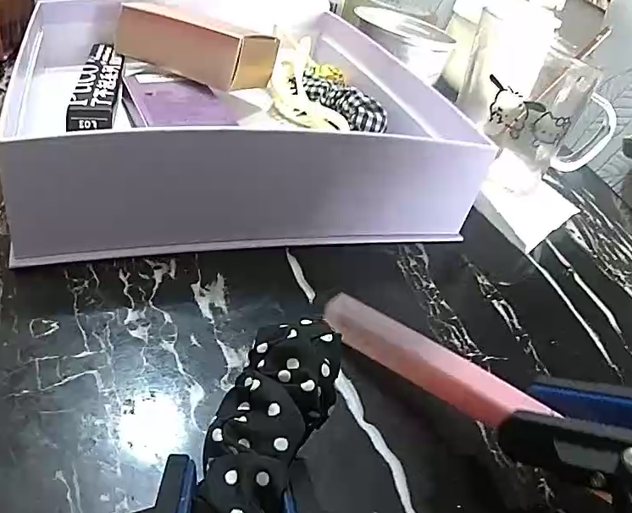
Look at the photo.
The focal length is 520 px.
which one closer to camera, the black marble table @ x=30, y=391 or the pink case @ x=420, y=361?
The black marble table.
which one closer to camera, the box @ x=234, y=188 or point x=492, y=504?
Point x=492, y=504.
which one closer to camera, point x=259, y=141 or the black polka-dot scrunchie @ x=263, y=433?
The black polka-dot scrunchie @ x=263, y=433.
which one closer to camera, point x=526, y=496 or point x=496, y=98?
Point x=526, y=496.
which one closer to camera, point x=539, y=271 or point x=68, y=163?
Point x=68, y=163.
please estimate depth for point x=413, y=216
9.8 inches.
